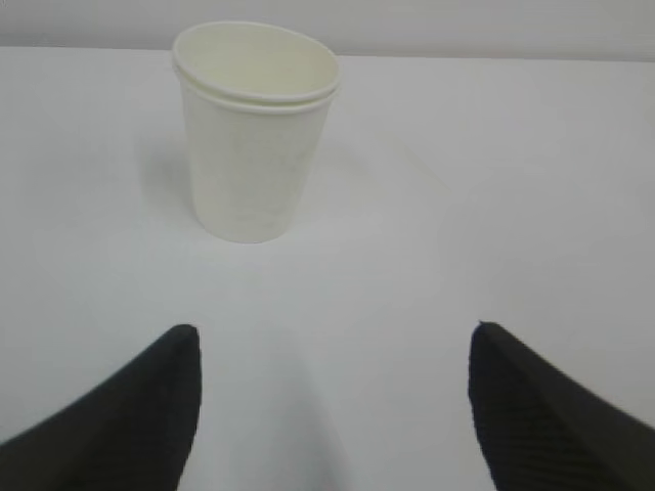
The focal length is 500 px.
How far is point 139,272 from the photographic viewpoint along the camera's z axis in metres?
0.231

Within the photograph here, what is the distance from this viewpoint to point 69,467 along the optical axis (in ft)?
0.213

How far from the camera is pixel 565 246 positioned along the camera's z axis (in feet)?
1.007

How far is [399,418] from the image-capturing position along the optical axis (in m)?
0.199

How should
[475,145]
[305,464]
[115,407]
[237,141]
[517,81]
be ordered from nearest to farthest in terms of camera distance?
[115,407] < [305,464] < [237,141] < [475,145] < [517,81]

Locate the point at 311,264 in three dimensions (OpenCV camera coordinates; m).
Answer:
(-0.008, 0.018, 0.255)

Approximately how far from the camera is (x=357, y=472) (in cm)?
18.1

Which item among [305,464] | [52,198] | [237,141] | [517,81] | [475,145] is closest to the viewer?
[305,464]

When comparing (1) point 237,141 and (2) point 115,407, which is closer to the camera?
(2) point 115,407

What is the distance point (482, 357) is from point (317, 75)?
0.162m

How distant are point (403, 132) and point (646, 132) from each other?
0.803 feet

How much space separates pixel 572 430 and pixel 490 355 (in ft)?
0.100

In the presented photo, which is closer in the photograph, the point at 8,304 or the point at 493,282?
the point at 8,304

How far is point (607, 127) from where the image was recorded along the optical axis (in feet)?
1.475

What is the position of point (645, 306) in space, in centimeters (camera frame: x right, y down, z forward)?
(17.4, 4.3, 27.8)

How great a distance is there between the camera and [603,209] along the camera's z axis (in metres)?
0.346

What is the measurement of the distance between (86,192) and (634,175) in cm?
38.4

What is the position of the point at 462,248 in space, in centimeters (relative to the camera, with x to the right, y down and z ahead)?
(7.7, 1.1, 28.7)

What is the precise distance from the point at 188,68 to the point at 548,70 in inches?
17.75

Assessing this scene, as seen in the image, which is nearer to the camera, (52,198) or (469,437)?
(469,437)

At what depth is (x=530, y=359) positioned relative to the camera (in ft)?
0.315

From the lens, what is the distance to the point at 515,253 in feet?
0.958

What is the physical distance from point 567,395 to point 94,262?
20.7 centimetres
